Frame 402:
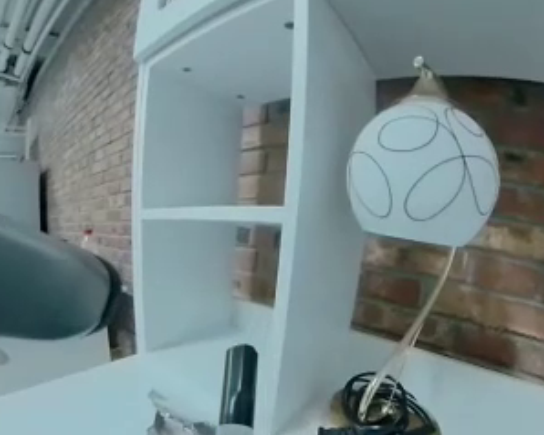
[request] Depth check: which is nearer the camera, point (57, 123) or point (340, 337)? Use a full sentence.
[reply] Out of point (57, 123) and point (340, 337), closest to the camera is point (340, 337).
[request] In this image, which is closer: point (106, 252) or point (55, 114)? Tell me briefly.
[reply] Depth-wise, of point (106, 252) and point (55, 114), the nearer is point (106, 252).
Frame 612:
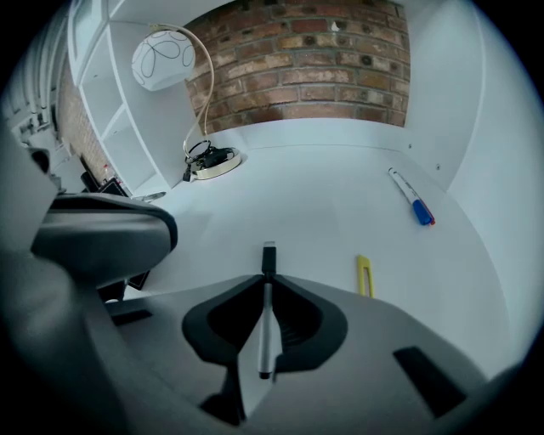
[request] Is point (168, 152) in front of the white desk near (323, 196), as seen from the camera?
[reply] No.
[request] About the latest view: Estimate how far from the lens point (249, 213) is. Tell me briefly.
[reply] From the lens, point (249, 213) is about 182 mm away.
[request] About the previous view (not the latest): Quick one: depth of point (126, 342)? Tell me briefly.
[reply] Point (126, 342) lies at roughly 900 mm from the camera.
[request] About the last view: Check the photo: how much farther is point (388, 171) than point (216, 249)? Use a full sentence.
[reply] The depth of point (388, 171) exceeds that of point (216, 249) by 68 mm.
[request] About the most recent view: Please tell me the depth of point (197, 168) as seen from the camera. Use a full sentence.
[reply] From the look of it, point (197, 168) is 274 mm from the camera.
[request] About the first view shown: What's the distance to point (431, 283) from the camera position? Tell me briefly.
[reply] The range from the camera to point (431, 283) is 435 mm.
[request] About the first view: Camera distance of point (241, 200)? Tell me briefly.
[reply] From the lens, point (241, 200) is about 685 mm away.
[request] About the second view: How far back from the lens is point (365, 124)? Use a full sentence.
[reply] Relative to the camera, point (365, 124) sits at a depth of 281 mm.
